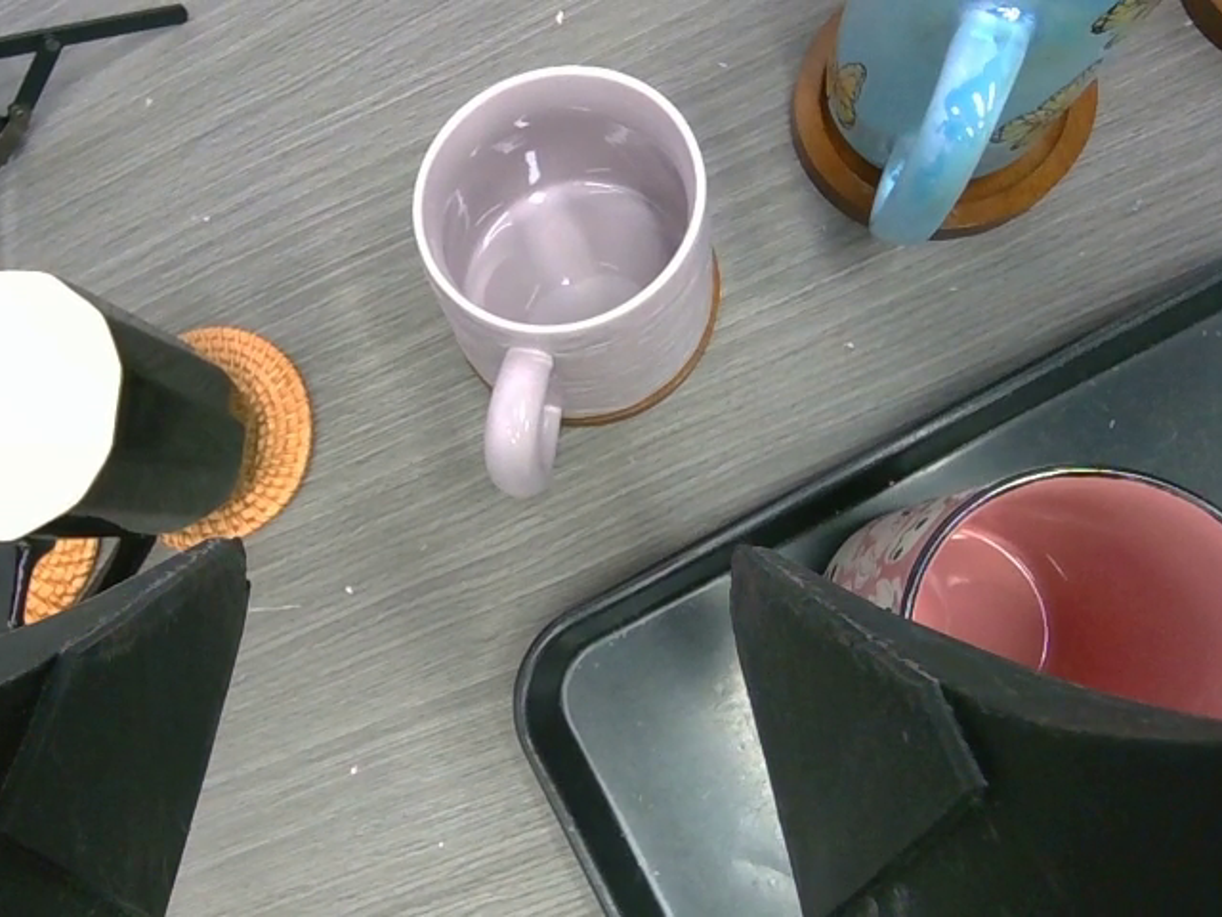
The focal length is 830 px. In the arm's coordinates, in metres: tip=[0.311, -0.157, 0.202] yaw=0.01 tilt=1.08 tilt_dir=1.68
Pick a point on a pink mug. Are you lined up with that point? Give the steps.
Pink mug: pixel (1075, 568)
Where the gripper would land if lowered vertically: (575, 599)
Error right in the image: about 0.160 m
Error up in the image: about 0.006 m
Image right, in the arm's axes = (cos(yaw), sin(yaw)) = (cos(0.01), sin(0.01)) = (1.000, 0.010)
Image up, in the arm's axes = (-sin(yaw), cos(yaw)) = (-0.010, 1.000)
Move = error right * image right + error up * image up = 0.160 * (1.000, 0.010) + 0.006 * (-0.010, 1.000) = (0.160, 0.008) m
New position = tip + move = (0.311, -0.157) + (0.160, 0.008) = (0.471, -0.149) m
Distance to move = sqrt(0.160^2 + 0.008^2) = 0.160 m
Lined up (within 0.02 m)? 0.160 >= 0.02, so no
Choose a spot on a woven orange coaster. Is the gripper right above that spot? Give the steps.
Woven orange coaster: pixel (272, 411)
Where the gripper would land if lowered vertically: (575, 599)
Error right in the image: about -0.129 m
Error up in the image: about 0.080 m
Image right, in the arm's axes = (cos(yaw), sin(yaw)) = (cos(0.01), sin(0.01)) = (1.000, 0.010)
Image up, in the arm's axes = (-sin(yaw), cos(yaw)) = (-0.010, 1.000)
Move = error right * image right + error up * image up = -0.129 * (1.000, 0.010) + 0.080 * (-0.010, 1.000) = (-0.130, 0.079) m
New position = tip + move = (0.311, -0.157) + (-0.130, 0.079) = (0.181, -0.078) m
Distance to move = sqrt((-0.130)^2 + 0.079^2) = 0.152 m
Lined up (within 0.02 m)? 0.152 >= 0.02, so no
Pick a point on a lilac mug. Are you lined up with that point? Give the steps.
Lilac mug: pixel (558, 211)
Where the gripper would land if lowered vertically: (575, 599)
Error right in the image: about -0.002 m
Error up in the image: about 0.155 m
Image right, in the arm's axes = (cos(yaw), sin(yaw)) = (cos(0.01), sin(0.01)) = (1.000, 0.010)
Image up, in the arm's axes = (-sin(yaw), cos(yaw)) = (-0.010, 1.000)
Move = error right * image right + error up * image up = -0.002 * (1.000, 0.010) + 0.155 * (-0.010, 1.000) = (-0.004, 0.155) m
New position = tip + move = (0.311, -0.157) + (-0.004, 0.155) = (0.307, -0.002) m
Distance to move = sqrt((-0.004)^2 + 0.155^2) = 0.155 m
Lined up (within 0.02 m)? 0.155 >= 0.02, so no
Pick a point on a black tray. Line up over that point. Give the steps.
Black tray: pixel (1171, 396)
Where the gripper would land if lowered vertically: (575, 599)
Error right in the image: about 0.220 m
Error up in the image: about 0.072 m
Image right, in the arm's axes = (cos(yaw), sin(yaw)) = (cos(0.01), sin(0.01)) = (1.000, 0.010)
Image up, in the arm's axes = (-sin(yaw), cos(yaw)) = (-0.010, 1.000)
Move = error right * image right + error up * image up = 0.220 * (1.000, 0.010) + 0.072 * (-0.010, 1.000) = (0.219, 0.074) m
New position = tip + move = (0.311, -0.157) + (0.219, 0.074) = (0.530, -0.083) m
Distance to move = sqrt(0.219^2 + 0.074^2) = 0.231 m
Lined up before moving (within 0.02 m)? 0.231 >= 0.02, so no
